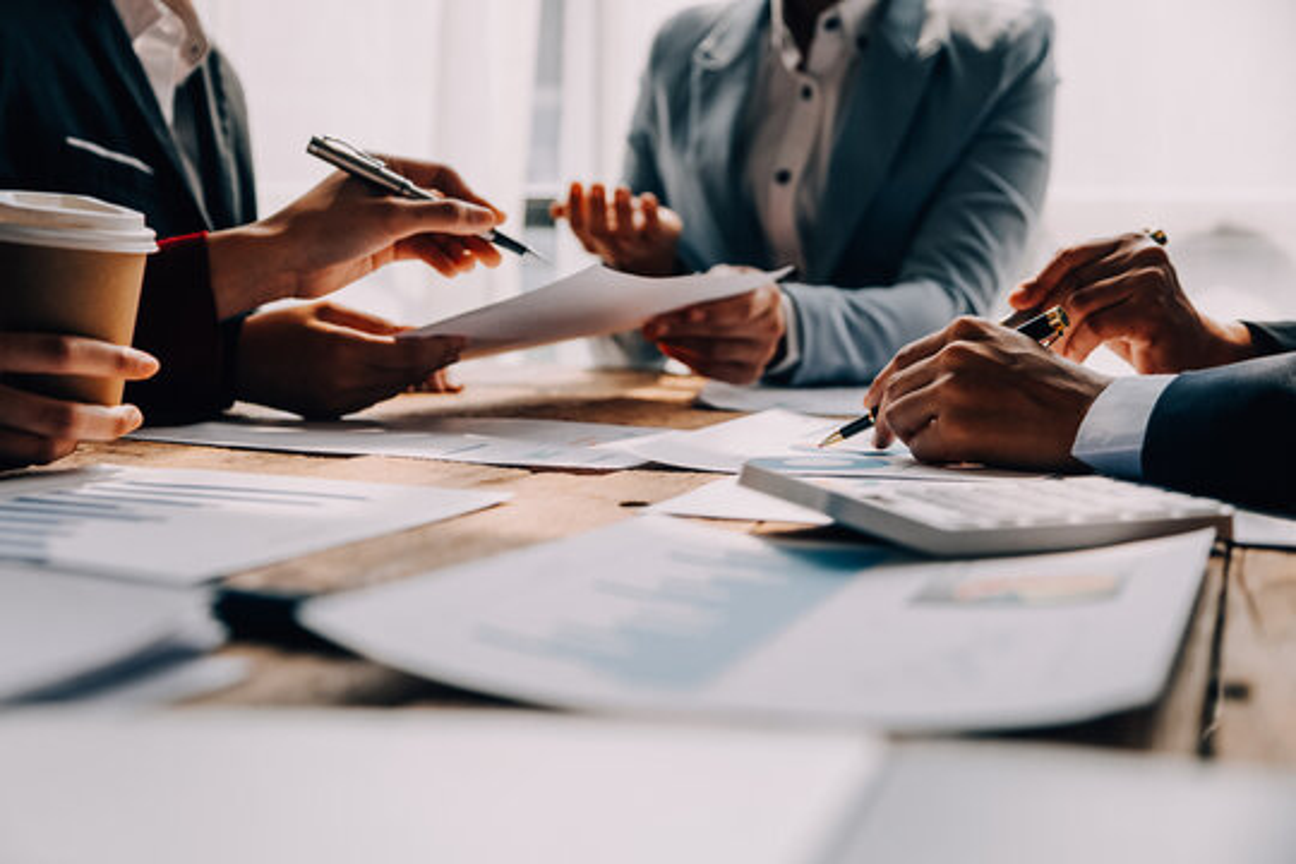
1. closest to cam between the pen near column 1028, row 330 and the document near column 788, row 625?
the document
2. closest to cam between the surface at column 15, row 286 and the surface at column 152, row 39?
the surface at column 15, row 286
3. Is the surface at column 128, row 159 more than 44 centimetres from where the picture was taken?
yes
4. Checking: how far is the surface at column 238, row 260 from my camera right now?
92.5 centimetres
5. What distance separates the pen near column 1028, row 330 from the document near column 788, row 625?
39.2 centimetres
